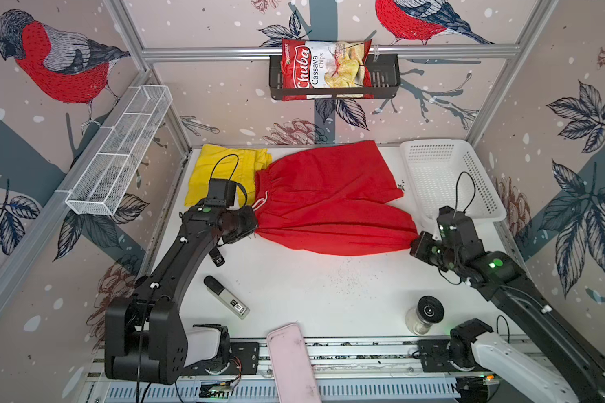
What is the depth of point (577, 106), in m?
0.757
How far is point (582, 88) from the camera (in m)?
0.740
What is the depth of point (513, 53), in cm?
95.7
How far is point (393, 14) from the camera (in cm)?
91.4
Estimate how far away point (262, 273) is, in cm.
90.0
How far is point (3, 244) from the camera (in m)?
0.546
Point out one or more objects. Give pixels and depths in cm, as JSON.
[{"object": "red cassava chips bag", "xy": [306, 64], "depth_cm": 90.9}, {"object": "grey white remote device", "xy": [237, 307], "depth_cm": 79.8}, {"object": "jar with black lid", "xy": [428, 311], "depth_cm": 71.3}, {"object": "pink silicone case", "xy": [296, 381], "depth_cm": 69.3}]
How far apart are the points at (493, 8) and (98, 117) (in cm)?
118.4
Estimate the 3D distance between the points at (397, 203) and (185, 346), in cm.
79.3
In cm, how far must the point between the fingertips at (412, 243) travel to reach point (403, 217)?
13.7
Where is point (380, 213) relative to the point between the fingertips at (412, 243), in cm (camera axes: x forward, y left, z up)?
11.5, 6.0, 6.3
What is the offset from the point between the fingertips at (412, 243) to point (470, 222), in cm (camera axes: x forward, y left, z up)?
-21.4, -4.5, 9.4
